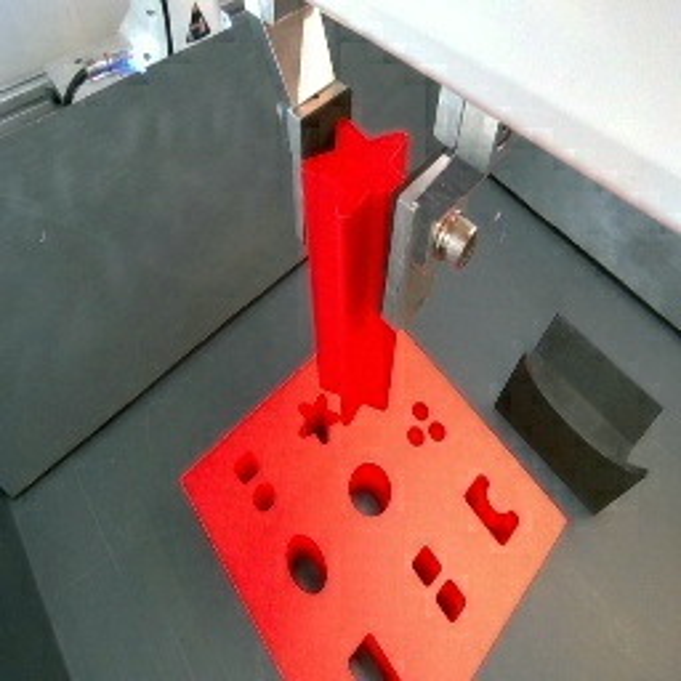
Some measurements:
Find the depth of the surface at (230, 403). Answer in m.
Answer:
0.431
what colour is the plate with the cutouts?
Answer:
red
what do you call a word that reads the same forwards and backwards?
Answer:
It's called a palindrome.
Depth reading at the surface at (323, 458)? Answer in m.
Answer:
0.356
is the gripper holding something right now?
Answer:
yes, it is
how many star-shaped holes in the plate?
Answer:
just one
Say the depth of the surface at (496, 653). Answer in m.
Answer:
0.341
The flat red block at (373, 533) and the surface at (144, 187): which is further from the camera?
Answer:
surface at (144, 187)
